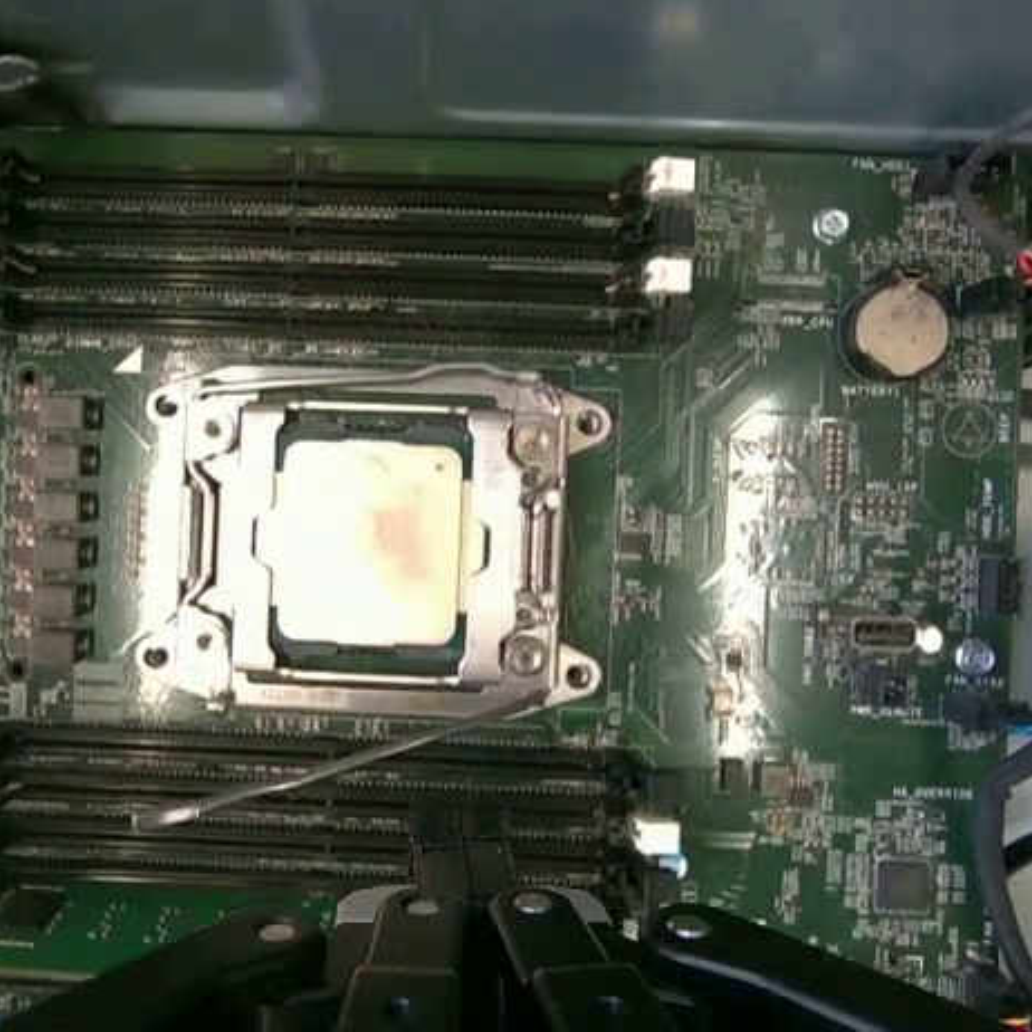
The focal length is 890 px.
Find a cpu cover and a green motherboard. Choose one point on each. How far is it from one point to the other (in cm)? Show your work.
Cpu cover: pixel (539, 519), depth ≈ 19.1 cm
Green motherboard: pixel (767, 519), depth ≈ 19.6 cm
Gap across the image ≈ 5.2 cm
Depth gap = 19.6 - 19.1 = 0.5 cm
Straight-line distance = sqrt(gap across the image^2 + depth gap^2) = sqrt(5.2^2 + 0.5^2) = 5.2 cm
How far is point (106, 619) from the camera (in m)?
0.198
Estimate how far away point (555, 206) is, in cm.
19.4
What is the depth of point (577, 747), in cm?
19.6
